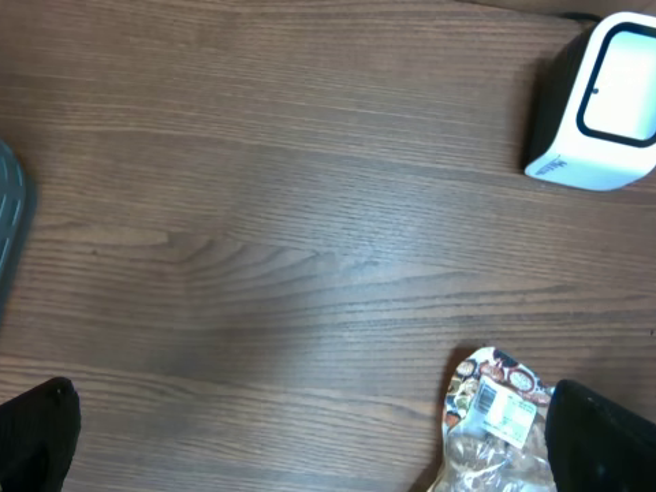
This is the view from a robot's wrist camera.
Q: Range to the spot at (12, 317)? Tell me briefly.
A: That's 373 mm.
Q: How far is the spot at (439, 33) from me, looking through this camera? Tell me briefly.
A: The depth is 423 mm.
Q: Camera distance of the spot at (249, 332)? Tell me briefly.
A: Roughly 390 mm from the viewpoint.
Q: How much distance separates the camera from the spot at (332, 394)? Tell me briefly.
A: It's roughly 393 mm from the lens.
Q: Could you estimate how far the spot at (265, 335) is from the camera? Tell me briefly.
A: About 391 mm from the camera.
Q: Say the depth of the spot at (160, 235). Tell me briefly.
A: Roughly 389 mm from the viewpoint.
